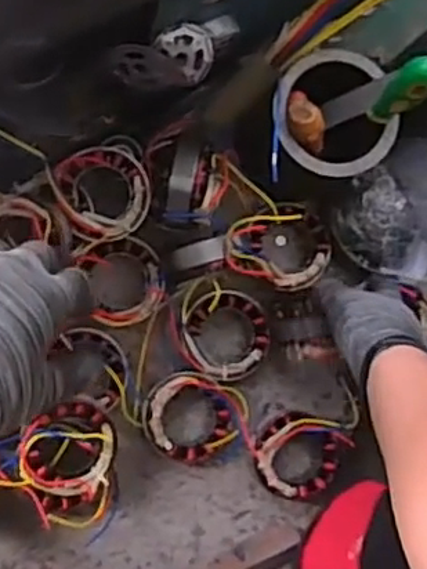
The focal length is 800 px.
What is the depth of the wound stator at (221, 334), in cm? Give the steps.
Opposite edges: (175, 334), (270, 334)
Actual span: about 9.5 cm
Apparent span = 270 - 175 = 95 px
Depth = focal length * actual span / apparent span = 800 * 9.5 / 95 = 80.0 cm
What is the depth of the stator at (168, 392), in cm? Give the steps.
Opposite edges: (141, 416), (247, 416)
Actual span: about 10.4 cm
Apparent span = 247 - 141 = 106 px
Depth = focal length * actual span / apparent span = 800 * 10.4 / 106 = 78.5 cm
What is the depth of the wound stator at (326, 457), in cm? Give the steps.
Opposite edges: (253, 445), (352, 445)
Actual span: about 9.9 cm
Apparent span = 352 - 253 = 99 px
Depth = focal length * actual span / apparent span = 800 * 9.9 / 99 = 80.0 cm
